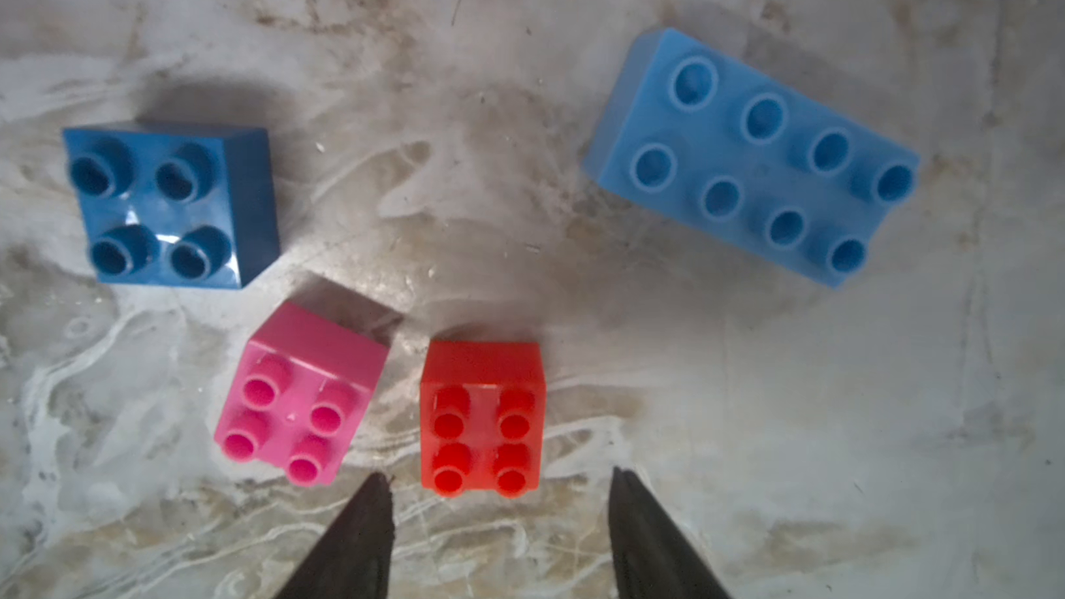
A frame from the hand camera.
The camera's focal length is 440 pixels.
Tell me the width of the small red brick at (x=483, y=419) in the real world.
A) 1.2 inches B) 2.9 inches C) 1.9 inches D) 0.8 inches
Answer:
A)
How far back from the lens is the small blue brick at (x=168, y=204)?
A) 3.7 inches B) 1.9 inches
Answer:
A)
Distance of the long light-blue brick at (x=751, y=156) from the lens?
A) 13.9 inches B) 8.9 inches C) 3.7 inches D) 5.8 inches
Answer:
C)
